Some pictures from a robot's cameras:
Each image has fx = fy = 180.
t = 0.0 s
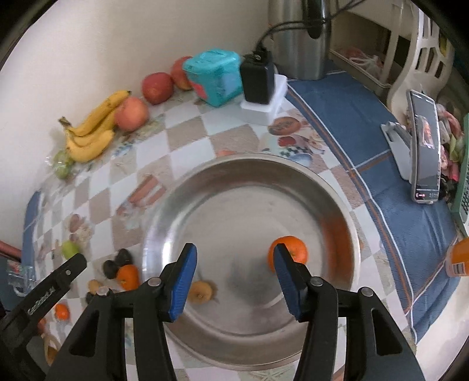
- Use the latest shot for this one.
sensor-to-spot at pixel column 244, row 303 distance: 0.172 m.
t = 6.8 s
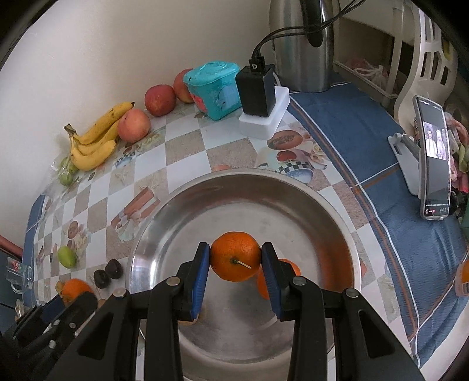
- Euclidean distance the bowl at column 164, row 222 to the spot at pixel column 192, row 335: 0.132 m.
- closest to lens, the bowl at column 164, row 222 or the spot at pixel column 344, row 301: The spot at pixel column 344, row 301.
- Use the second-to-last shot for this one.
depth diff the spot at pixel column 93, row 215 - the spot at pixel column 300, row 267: 0.172 m.
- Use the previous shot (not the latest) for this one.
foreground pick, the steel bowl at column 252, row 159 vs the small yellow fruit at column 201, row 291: The small yellow fruit.
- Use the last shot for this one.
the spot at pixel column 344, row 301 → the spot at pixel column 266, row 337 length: 0.118 m.
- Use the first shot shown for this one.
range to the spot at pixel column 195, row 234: 0.210 m.
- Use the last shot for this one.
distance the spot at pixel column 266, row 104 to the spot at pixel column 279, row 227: 0.153 m.
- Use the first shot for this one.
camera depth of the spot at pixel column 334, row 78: 0.277 m.
